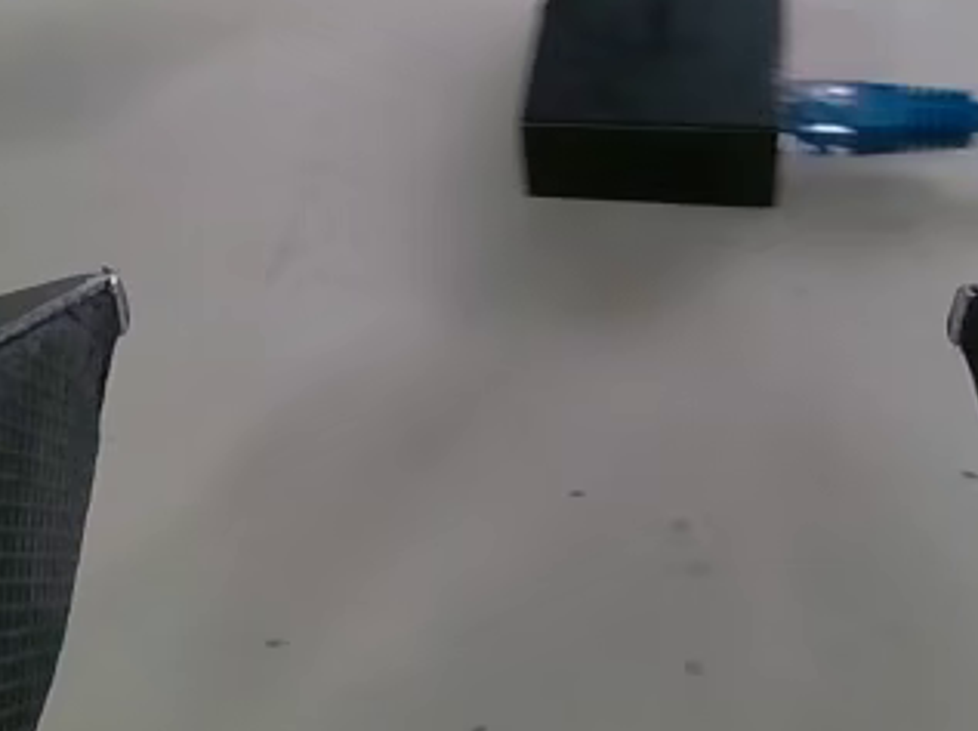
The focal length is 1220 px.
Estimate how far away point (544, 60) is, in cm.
19.6
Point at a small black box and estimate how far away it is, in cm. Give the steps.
Location: (652, 103)
Edges: (533, 58), (780, 67)
Size in the image = √((780 - 533)² + (67 - 58)²) = 247 px
Physical size ≈ 3.8 cm
Depth = focal length × physical size / size in the image = 1220 × 3.8 / 247 = 18.8 cm
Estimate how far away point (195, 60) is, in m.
0.224
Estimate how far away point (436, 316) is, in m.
0.181
